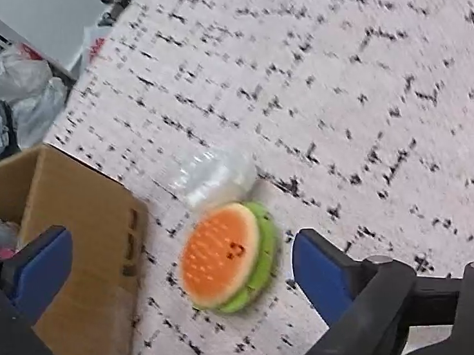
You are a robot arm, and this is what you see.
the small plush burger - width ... 5.1 cm
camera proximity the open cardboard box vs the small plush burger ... the small plush burger
